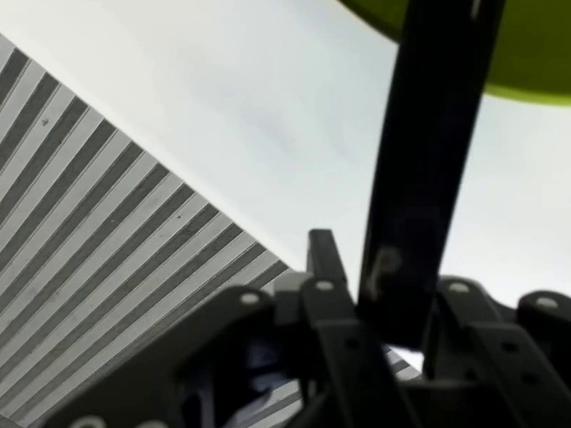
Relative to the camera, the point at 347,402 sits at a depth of 81 mm.
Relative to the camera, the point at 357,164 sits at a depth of 244 mm.
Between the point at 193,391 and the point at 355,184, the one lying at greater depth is the point at 355,184.
